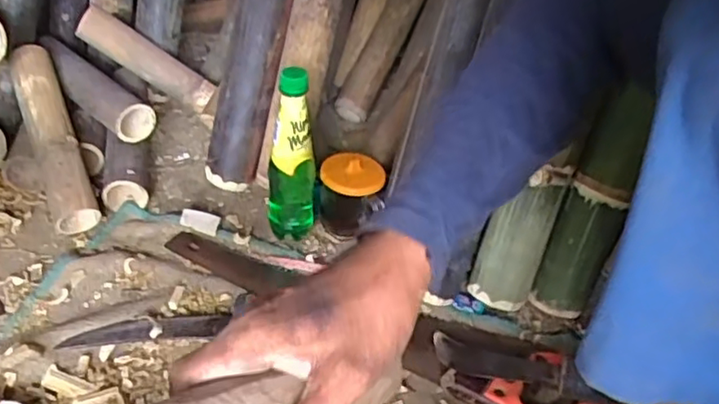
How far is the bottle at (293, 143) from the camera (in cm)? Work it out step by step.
Edges: (294, 65), (289, 239)
True size ≈ 20.6 cm
Size in the image = √((294 − 289)² + (239 − 65)²) = 174 px
Focal length ≈ 630 px
Depth = focal length × true size ÷ size in the image = 630 × 20.6 ÷ 174 = 74.6 cm
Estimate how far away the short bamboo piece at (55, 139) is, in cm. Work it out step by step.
Edges: (22, 46), (81, 233)
True size ≈ 25.4 cm
Size in the image = √((81 − 22)² + (233 − 46)²) = 196 px
Depth = focal length × true size ÷ size in the image = 630 × 25.4 ÷ 196 = 81.6 cm
